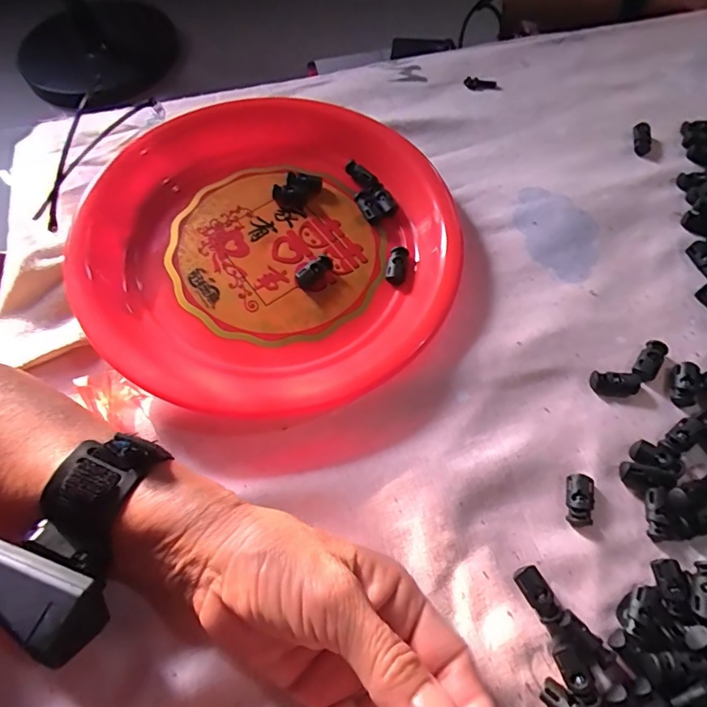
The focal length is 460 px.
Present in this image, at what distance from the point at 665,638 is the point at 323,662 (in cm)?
17.3

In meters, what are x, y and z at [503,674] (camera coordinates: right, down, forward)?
(0.074, 0.160, 0.228)

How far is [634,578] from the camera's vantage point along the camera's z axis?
0.247 metres

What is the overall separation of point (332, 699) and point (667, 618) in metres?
0.175

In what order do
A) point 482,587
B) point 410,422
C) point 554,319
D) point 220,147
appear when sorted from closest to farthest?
point 482,587, point 410,422, point 554,319, point 220,147

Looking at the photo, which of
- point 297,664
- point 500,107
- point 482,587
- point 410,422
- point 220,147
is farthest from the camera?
point 500,107

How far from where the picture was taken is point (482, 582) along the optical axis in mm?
248

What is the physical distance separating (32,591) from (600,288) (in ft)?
1.211

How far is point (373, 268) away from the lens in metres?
0.331

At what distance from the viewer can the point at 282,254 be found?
32.9 cm

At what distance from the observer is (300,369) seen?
0.297 metres

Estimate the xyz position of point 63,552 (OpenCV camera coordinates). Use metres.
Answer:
(-0.136, 0.094, 0.216)

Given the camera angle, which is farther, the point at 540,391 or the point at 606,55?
the point at 606,55

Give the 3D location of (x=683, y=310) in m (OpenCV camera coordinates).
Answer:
(0.226, -0.029, 0.314)

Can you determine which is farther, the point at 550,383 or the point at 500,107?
the point at 500,107

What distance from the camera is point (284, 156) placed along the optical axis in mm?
374

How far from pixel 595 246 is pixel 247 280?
0.252m

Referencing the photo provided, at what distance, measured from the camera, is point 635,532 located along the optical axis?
0.258 metres

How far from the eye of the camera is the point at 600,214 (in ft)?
1.130

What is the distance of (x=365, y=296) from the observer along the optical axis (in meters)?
0.322

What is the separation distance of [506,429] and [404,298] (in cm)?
11.0

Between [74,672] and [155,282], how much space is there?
22.6 centimetres

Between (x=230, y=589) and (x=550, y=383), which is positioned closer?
(x=230, y=589)
